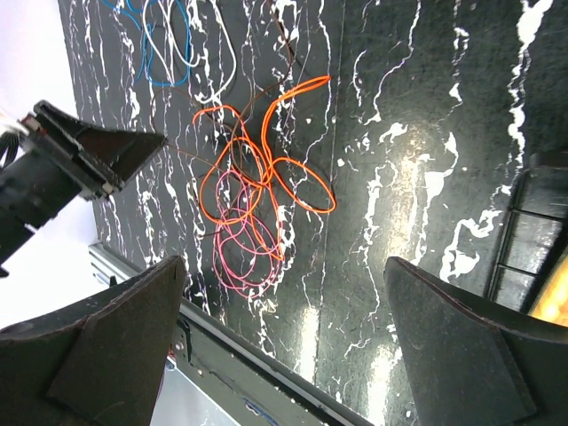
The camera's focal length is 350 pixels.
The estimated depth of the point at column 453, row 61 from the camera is 22.3 centimeters.
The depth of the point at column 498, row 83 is 21.0 centimeters.
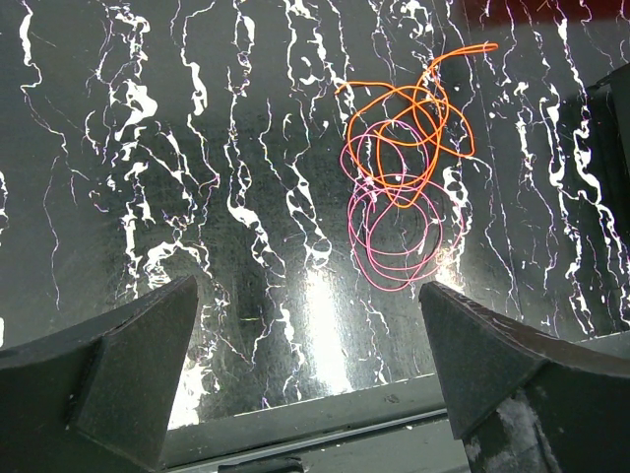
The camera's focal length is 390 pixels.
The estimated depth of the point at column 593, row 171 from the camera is 43.5 centimeters.
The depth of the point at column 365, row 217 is 37.4 centimeters.
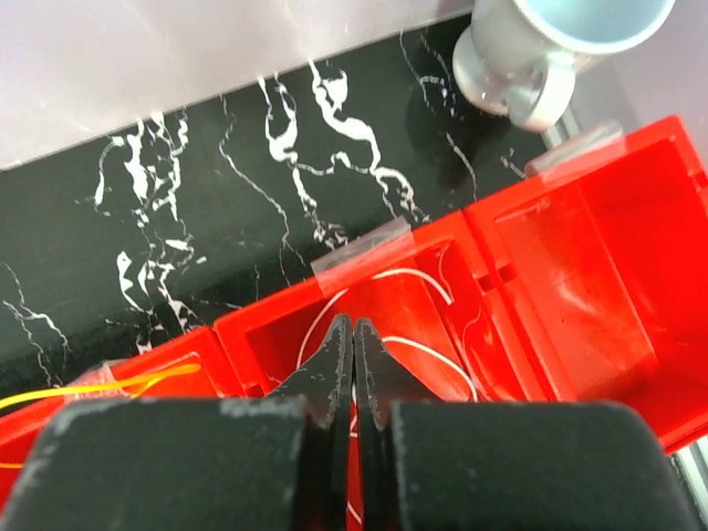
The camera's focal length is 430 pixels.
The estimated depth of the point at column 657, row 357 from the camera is 28.0 centimeters.
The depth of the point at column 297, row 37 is 24.1 centimeters.
